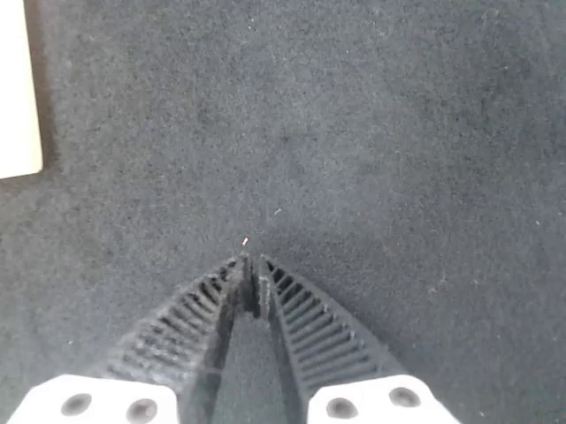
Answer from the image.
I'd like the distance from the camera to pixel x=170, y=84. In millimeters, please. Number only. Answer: 144
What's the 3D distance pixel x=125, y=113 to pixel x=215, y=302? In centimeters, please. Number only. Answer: 7.8
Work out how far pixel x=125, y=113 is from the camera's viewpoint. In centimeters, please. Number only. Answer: 14.3
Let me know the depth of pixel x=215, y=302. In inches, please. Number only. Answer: 4.2
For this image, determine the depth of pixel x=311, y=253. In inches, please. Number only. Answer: 5.4
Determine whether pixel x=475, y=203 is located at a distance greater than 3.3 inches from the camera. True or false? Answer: true
